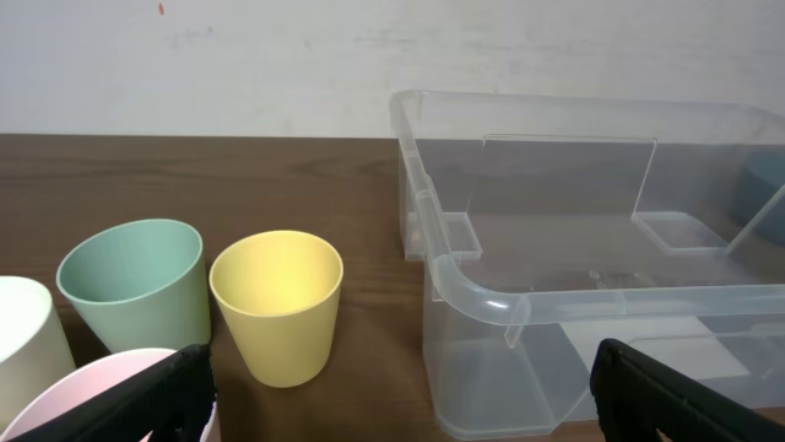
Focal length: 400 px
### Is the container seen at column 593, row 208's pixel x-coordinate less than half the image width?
no

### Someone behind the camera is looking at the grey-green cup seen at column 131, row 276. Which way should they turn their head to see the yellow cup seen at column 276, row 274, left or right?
right

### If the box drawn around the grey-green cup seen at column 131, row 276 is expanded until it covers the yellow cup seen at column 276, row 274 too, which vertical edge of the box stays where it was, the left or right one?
left

